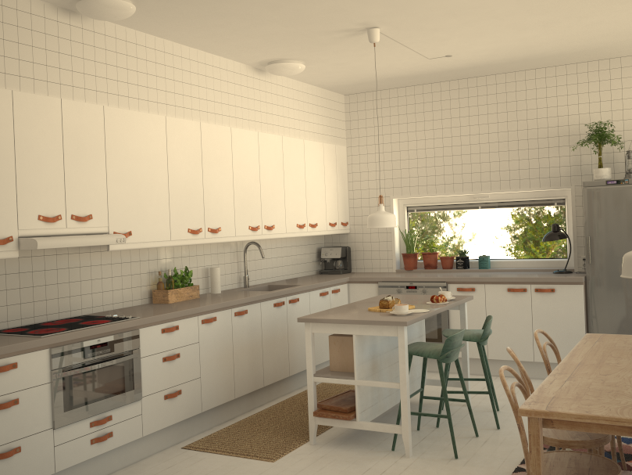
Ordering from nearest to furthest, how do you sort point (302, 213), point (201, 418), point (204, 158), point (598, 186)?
1. point (201, 418)
2. point (204, 158)
3. point (598, 186)
4. point (302, 213)

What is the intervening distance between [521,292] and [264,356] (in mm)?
2388

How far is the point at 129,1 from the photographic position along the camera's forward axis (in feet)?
13.8

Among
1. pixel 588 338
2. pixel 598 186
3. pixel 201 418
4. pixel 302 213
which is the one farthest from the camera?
pixel 302 213

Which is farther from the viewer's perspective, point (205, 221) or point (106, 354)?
point (205, 221)

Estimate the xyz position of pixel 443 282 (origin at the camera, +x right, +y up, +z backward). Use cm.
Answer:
(125, -44, -677)

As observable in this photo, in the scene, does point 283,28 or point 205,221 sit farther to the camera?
point 205,221

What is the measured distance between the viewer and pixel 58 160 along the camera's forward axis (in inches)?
167

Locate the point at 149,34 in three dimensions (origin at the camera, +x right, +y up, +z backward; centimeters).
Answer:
(-120, 146, -498)

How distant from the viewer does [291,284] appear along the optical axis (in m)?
6.50

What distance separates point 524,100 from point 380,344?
319 centimetres

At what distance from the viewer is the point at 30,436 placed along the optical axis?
12.4ft

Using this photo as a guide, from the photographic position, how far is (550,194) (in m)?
6.76

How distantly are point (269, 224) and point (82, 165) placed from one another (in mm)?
2172

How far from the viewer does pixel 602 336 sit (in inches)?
160

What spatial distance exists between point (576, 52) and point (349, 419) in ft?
12.4

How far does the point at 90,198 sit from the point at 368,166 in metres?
3.73

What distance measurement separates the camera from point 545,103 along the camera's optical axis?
6607 mm

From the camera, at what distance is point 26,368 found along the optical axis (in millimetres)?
3767

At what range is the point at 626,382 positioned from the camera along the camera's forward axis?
2.97 metres

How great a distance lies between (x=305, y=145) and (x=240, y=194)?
49.4 inches

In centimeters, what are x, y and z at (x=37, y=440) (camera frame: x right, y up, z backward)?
(-151, -110, -382)

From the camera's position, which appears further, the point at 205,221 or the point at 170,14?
the point at 205,221
